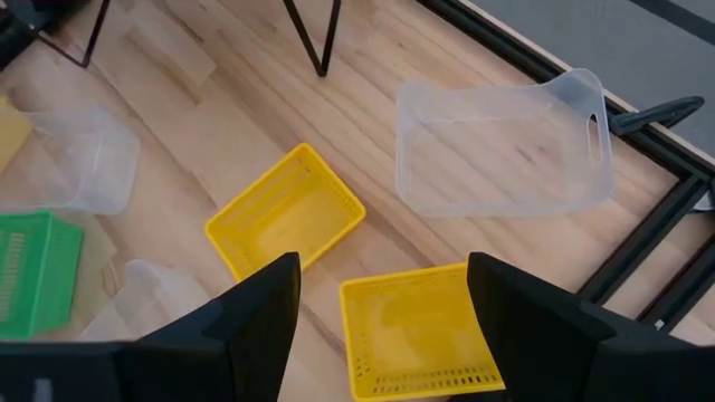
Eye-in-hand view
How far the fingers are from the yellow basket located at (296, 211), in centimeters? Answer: 35.1cm
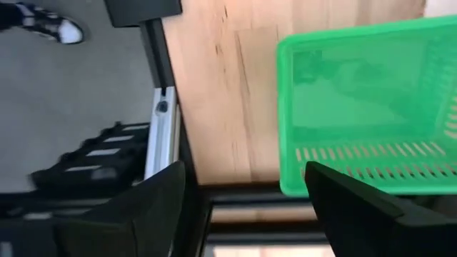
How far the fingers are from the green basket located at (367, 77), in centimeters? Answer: 14.1cm
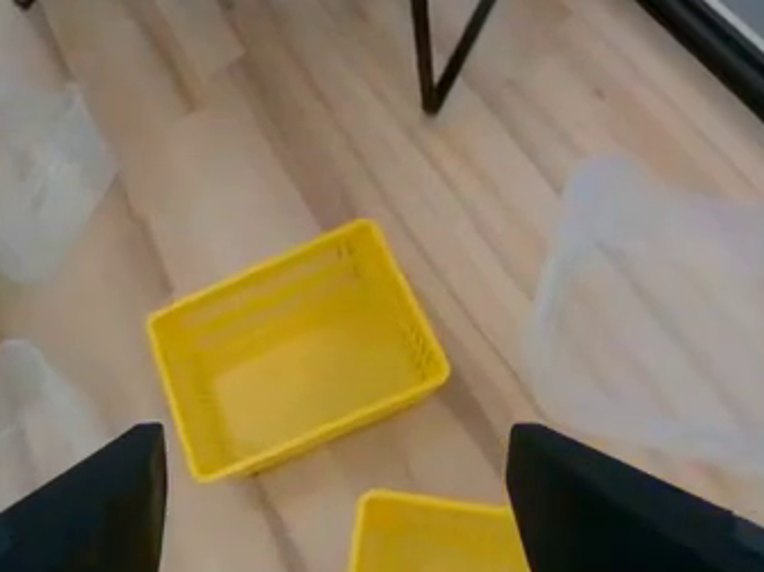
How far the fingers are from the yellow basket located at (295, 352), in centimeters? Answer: 37.3cm
